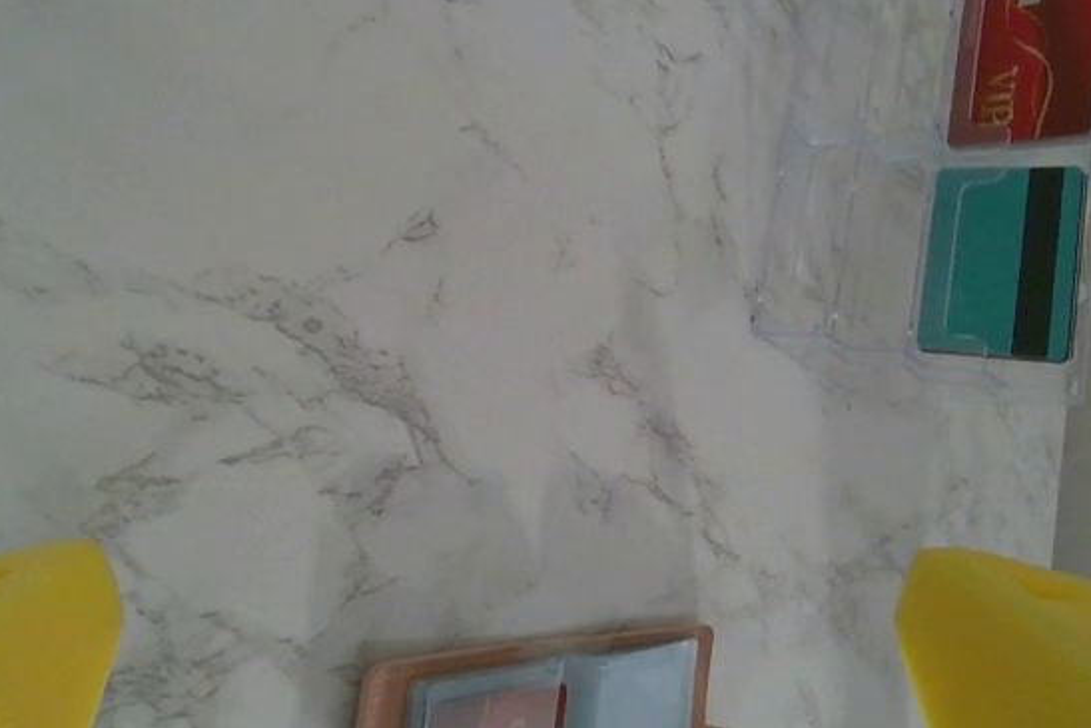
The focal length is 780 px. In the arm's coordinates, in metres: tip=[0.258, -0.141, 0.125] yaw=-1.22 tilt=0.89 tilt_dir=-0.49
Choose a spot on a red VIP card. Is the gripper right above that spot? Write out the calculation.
Red VIP card: at (1028, 68)
Where the gripper would land: (173, 475)
Offset right in the image ≈ 0.342 m
Offset up in the image ≈ 0.162 m
Image right, in the arm's axes = (cos(yaw), sin(yaw)) = (cos(-1.22), sin(-1.22)) = (0.344, -0.939)
Image up, in the arm's axes = (-sin(yaw), cos(yaw)) = (0.939, 0.344)
Move = offset right × image right + offset up × image up = 0.342 × (0.344, -0.939) + 0.162 × (0.939, 0.344) = (0.270, -0.265) m
New position = tip + move = (0.258, -0.141) + (0.270, -0.265) = (0.528, -0.406) m
Distance to move = √(0.270² + (-0.265)²) = 0.378 m
Lined up (within 0.02 m)? 0.378 ≥ 0.02, so no
